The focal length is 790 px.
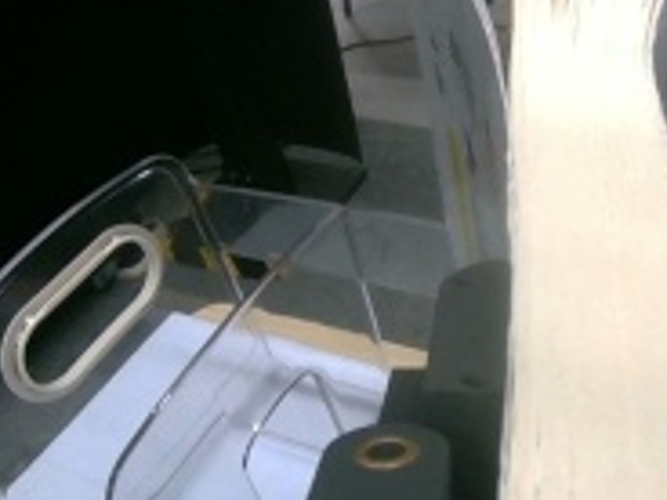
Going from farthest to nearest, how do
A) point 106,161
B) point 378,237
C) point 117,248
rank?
point 106,161, point 117,248, point 378,237

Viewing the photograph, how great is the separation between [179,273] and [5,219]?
43.20 inches

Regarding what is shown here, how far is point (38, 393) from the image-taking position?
31.1 cm

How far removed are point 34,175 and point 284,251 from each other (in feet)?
3.716

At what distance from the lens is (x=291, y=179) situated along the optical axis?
166.2 cm

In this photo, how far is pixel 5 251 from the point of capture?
4.561 ft

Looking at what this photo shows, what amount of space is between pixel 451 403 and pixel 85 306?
0.283m

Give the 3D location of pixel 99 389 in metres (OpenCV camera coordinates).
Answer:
(-0.092, 0.057, 0.342)

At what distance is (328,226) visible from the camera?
0.331m

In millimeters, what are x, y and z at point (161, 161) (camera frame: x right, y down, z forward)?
(-69, -37, 349)

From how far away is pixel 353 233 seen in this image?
1.070 ft

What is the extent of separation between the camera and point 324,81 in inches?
56.02

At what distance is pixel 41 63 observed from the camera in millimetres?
1343

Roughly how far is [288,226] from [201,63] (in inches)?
45.50

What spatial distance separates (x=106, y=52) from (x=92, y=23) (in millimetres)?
56

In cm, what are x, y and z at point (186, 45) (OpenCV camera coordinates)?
(-24.2, -35.1, 144.3)

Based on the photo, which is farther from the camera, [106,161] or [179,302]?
[106,161]

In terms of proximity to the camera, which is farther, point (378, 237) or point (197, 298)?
point (197, 298)

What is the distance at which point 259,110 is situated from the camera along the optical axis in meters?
1.512

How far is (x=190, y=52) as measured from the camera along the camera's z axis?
1454mm

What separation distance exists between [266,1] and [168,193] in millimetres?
1052

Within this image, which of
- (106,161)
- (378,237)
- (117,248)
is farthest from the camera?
(106,161)
